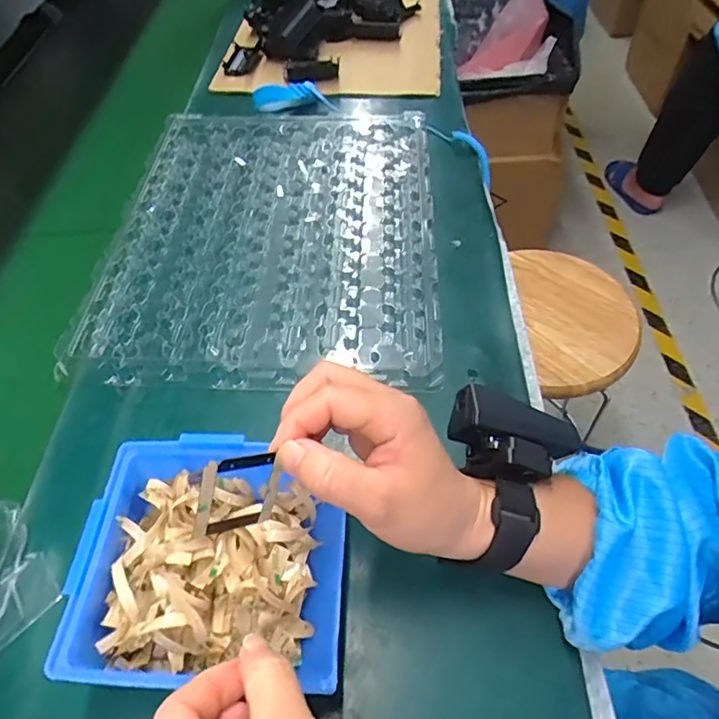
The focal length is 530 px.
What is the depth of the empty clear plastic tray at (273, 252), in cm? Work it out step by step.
Endpoints: (58, 344), (442, 344)
True size ≈ 36.6 cm
Size in pixels = 442 - 58 = 384 px
Depth = focal length · true size / size in pixels = 530 · 36.6 / 384 = 50.5 cm
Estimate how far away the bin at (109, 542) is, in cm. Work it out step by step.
Endpoints: (70, 566), (344, 566)
True size ≈ 15.1 cm
Size in pixels = 344 - 70 = 274 px
Depth = focal length · true size / size in pixels = 530 · 15.1 / 274 = 29.2 cm
